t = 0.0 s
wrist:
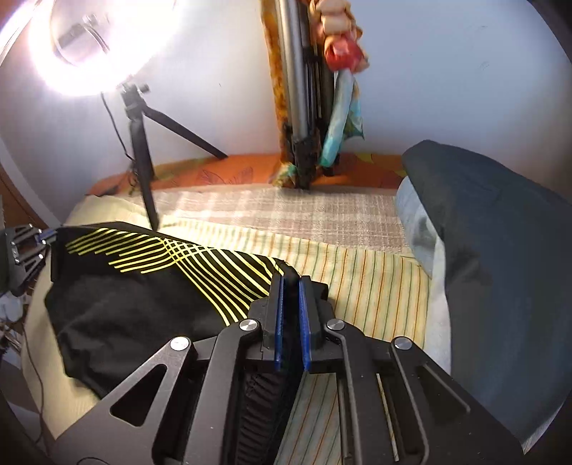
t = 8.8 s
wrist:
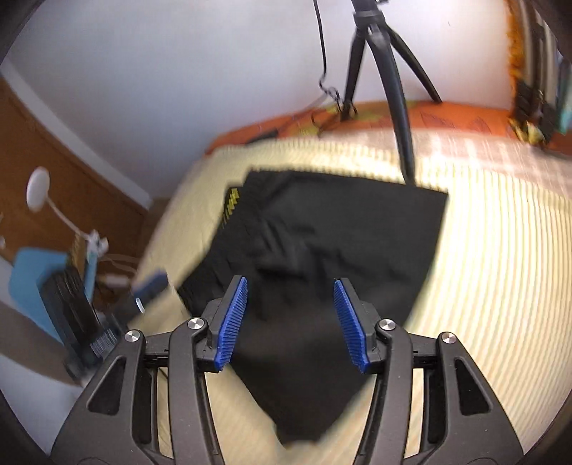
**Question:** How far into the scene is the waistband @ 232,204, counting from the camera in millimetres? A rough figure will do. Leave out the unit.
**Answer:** 278

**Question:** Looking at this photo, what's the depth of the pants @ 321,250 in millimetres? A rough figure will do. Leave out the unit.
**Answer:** 185

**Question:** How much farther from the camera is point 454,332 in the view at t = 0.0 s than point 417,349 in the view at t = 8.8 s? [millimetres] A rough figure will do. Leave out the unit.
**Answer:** 25

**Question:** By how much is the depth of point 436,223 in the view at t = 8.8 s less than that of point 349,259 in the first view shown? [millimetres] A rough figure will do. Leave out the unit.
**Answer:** 54

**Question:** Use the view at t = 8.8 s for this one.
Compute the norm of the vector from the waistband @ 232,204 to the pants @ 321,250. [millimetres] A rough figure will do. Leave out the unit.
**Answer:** 145

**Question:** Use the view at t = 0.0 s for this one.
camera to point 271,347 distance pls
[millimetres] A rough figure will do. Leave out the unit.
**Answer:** 72

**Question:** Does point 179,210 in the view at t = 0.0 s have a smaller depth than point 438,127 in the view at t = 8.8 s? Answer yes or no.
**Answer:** no

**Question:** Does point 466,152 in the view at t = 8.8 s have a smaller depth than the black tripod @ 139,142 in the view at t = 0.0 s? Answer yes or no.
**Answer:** yes

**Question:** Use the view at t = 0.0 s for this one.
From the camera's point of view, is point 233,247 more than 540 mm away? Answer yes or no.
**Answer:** no

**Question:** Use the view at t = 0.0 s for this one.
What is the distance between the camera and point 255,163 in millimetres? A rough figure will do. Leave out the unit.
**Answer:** 327

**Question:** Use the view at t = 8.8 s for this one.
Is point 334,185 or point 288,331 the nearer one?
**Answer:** point 288,331

